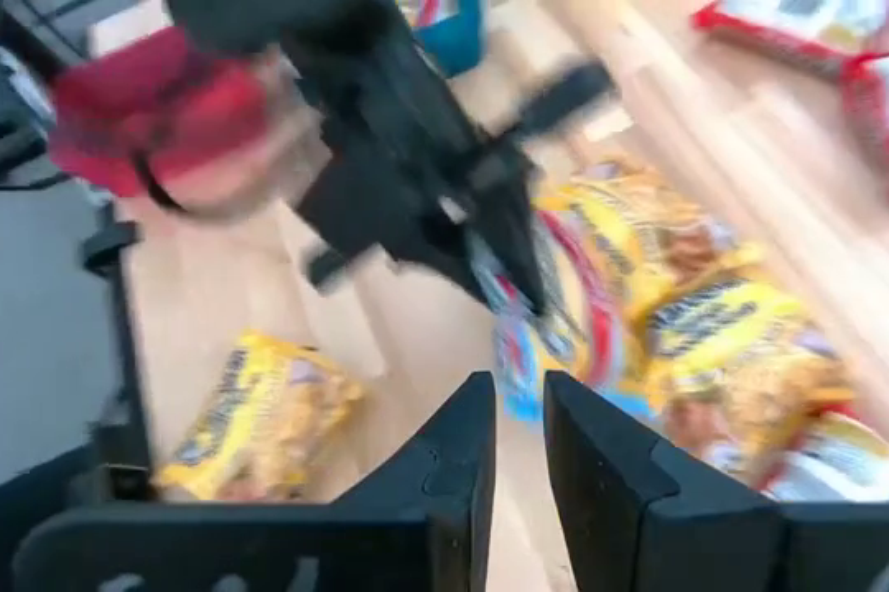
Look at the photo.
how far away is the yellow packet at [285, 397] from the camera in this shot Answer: The yellow packet at [285, 397] sits 37.0 cm from the camera.
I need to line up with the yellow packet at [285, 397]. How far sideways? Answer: Relative to the jaws, the side-to-side position of the yellow packet at [285, 397] is 14.1 cm to the left.
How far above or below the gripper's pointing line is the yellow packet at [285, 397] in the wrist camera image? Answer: Seen from the wrist camera, the yellow packet at [285, 397] sits off the gripper axis vertically, at 13.7 cm down.
